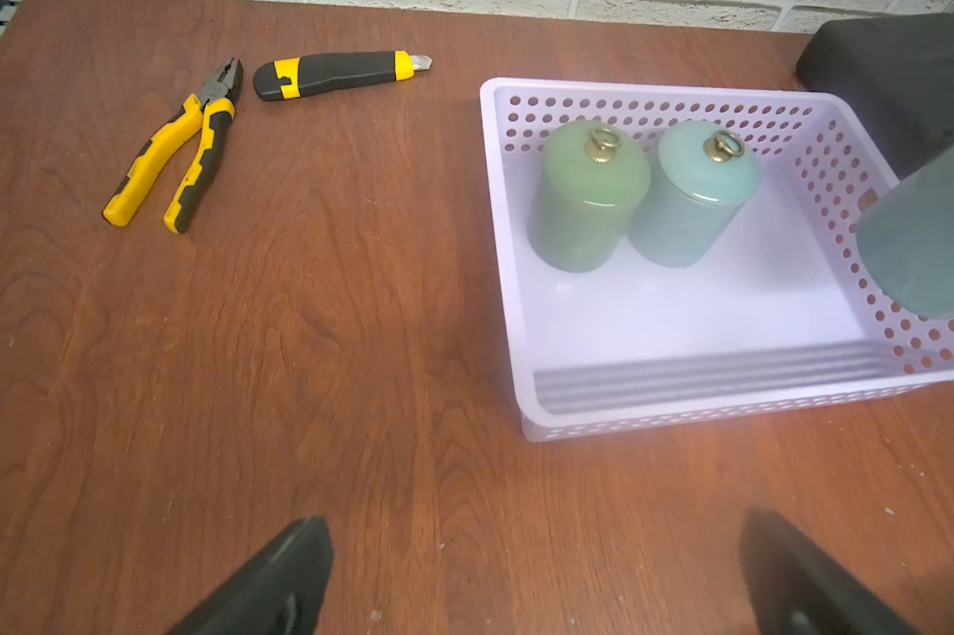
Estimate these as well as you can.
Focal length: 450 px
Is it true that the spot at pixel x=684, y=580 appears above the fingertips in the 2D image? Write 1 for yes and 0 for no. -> 0
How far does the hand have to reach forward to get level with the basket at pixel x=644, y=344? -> about 0.228 metres
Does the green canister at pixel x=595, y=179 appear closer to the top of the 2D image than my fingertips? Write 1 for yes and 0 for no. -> 1
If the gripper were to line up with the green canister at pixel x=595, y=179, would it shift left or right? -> right
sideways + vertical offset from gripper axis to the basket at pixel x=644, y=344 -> 0.082 metres right, then 0.116 metres down
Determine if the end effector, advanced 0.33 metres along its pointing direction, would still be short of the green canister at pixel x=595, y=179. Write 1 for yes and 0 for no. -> 0
